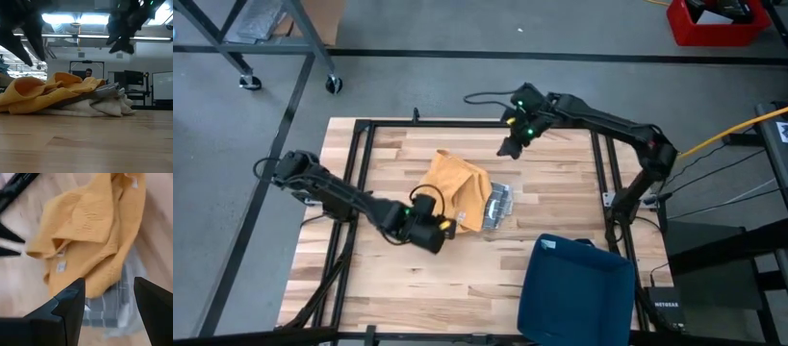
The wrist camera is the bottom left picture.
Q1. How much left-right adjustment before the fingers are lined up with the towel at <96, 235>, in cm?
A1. From here, 1.0 centimeters left.

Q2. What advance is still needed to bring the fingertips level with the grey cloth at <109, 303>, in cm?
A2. That'd be 10.5 centimeters.

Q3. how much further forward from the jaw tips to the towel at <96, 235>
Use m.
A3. Roughly 0.149 meters ahead of the tips.

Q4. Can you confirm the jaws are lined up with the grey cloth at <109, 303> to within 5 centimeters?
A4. no

